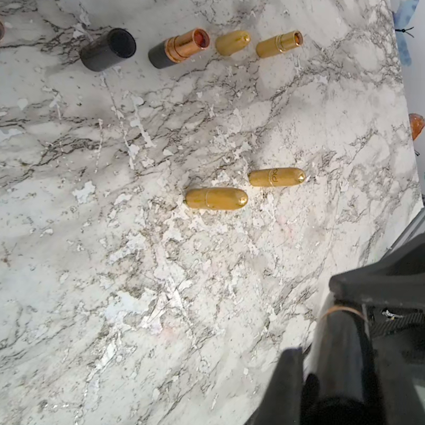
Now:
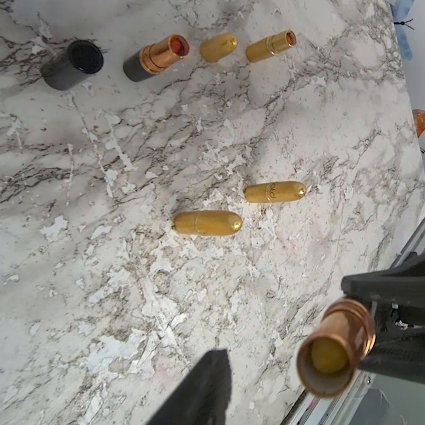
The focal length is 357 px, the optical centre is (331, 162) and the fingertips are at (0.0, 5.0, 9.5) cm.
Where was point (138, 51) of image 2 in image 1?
[163, 41]
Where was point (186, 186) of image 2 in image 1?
[197, 165]
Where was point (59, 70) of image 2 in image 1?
[97, 54]
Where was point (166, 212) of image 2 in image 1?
[179, 187]
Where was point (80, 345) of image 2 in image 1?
[101, 297]
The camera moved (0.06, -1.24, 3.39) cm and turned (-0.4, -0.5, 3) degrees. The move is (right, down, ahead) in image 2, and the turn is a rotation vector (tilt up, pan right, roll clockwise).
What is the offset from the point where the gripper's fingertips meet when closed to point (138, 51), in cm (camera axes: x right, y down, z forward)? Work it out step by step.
Same point in image 1: (163, 41)
Lens distortion: small
Corrected for the turn = (163, 41) rotated by (0.4, 0.5, -3) degrees = (160, 48)
Parallax in x = 160 - 138 = 22 px
Pixels from centre = 160 - 331 = -171 px
Depth = (focal length * move right - pixels from centre * move ahead) / parallax = (357 * 0.06 - (-171) * 3.39) / 22 = (21.42 - (-579.69)) / 22 = 601.11 / 22 = 27.3 cm
Right of the camera ~ -14.9 cm
Down from the camera ~ -8.0 cm
Offset = (right, down, depth) - fingertips = (-14.9, -8.0, 27.3) - (0.0, 5.0, 9.5) = (-14.9, -13.0, 17.8) cm
Between the fingers? no
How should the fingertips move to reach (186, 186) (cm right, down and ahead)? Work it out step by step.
Same point in image 1: (197, 165)
Lens distortion: small, but non-square pixels can throw off triangulation
Estimated depth ~ 31.3 cm
Right of the camera = (x - centre x) * depth / focal length = (186 - 331) * 31.3 / 357 = -12.7 cm
Down from the camera = (y - centre y) * depth / focal length = (186 - 162) * 31.3 / 357 = 2.1 cm
Offset = (right, down, depth) - fingertips = (-12.7, 2.1, 31.3) - (0.0, 5.0, 9.5) = (-12.7, -2.9, 21.8) cm
Between the fingers? no
